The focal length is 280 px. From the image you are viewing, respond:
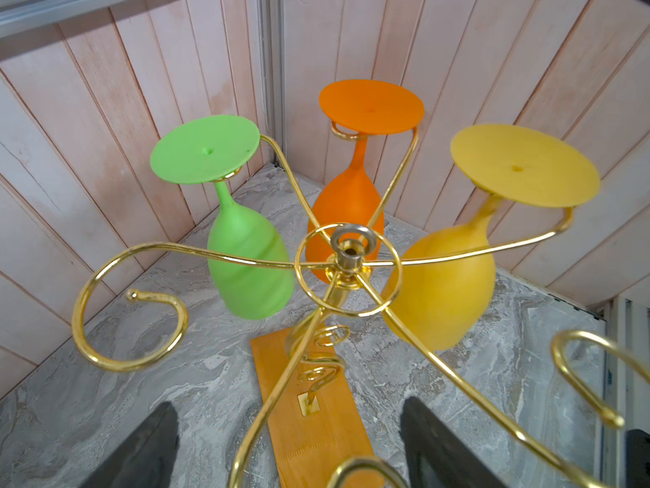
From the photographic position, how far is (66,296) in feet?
1.314

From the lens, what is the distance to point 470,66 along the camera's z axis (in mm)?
471

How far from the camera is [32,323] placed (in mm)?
368

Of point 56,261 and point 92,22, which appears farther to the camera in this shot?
point 56,261

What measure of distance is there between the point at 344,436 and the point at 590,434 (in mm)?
335

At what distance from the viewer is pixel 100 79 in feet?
1.134

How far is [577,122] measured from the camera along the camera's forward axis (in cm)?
45.7

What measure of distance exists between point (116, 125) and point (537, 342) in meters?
0.723

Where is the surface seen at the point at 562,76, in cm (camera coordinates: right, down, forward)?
(31.4, -21.0, 43.5)

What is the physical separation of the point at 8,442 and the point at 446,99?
0.808 m

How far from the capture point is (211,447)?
13.80 inches

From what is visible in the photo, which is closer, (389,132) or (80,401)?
(389,132)

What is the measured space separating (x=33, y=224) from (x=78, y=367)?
0.209 m

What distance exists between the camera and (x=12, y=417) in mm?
335

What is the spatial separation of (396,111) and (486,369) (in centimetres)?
41.5

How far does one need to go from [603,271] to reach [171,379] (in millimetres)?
740

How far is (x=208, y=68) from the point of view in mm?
485

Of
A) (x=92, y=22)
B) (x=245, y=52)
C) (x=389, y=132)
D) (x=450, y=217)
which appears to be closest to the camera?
(x=389, y=132)

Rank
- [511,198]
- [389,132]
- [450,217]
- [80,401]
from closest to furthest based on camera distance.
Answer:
[511,198] → [389,132] → [80,401] → [450,217]

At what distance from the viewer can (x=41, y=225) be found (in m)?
0.339

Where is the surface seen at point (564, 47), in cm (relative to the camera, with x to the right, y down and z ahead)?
(30.2, -23.5, 41.7)

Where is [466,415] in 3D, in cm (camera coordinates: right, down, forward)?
(19.4, 22.5, 42.0)
